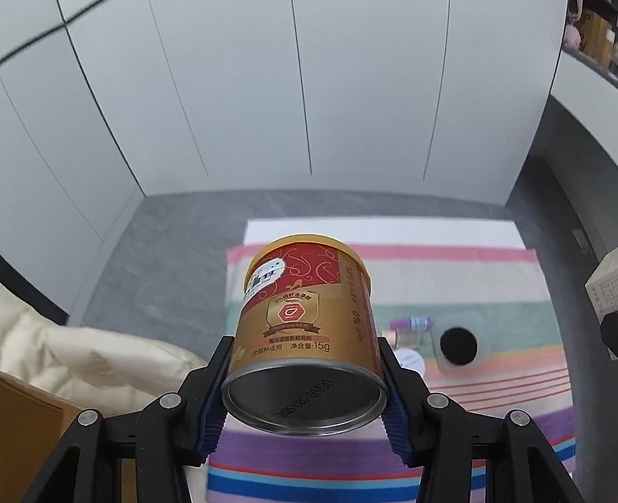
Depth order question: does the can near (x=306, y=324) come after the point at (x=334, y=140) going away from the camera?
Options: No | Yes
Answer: No
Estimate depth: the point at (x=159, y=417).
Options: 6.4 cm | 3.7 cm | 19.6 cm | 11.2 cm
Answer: 6.4 cm
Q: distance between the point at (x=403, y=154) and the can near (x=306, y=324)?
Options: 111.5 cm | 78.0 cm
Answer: 111.5 cm
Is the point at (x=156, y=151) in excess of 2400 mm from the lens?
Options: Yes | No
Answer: No
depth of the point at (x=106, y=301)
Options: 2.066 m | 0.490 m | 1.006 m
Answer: 1.006 m
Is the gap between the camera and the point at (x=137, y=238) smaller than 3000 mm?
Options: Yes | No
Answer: Yes
